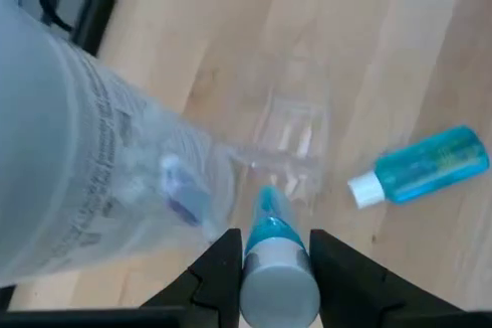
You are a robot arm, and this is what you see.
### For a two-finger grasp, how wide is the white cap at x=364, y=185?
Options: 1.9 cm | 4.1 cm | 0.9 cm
1.9 cm

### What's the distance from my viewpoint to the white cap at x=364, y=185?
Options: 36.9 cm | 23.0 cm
23.0 cm

